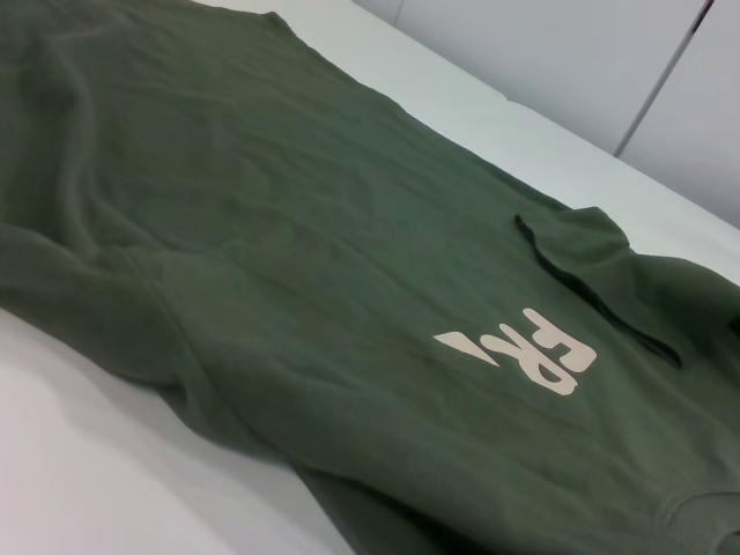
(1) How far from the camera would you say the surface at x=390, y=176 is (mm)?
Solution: about 500 mm
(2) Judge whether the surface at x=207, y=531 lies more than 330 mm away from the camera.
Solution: no
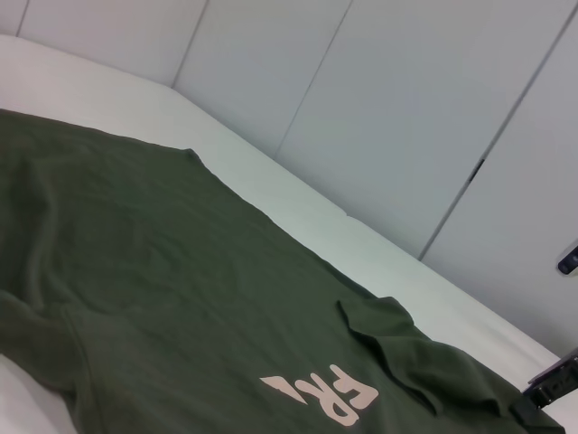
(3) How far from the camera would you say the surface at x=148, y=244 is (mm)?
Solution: about 508 mm
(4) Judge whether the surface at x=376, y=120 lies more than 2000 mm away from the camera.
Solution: no
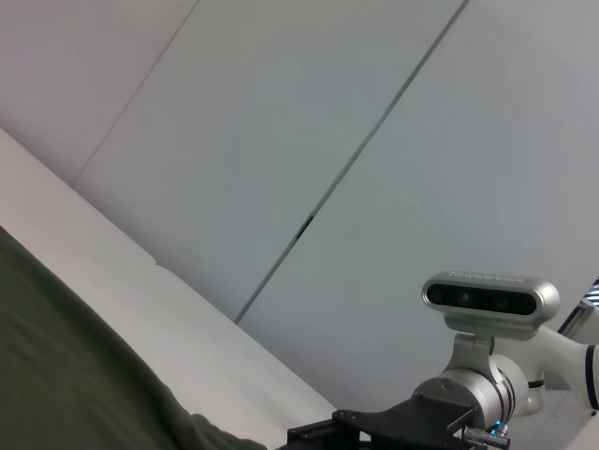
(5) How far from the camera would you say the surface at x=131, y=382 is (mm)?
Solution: about 478 mm
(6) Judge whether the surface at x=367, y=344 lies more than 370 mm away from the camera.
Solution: yes
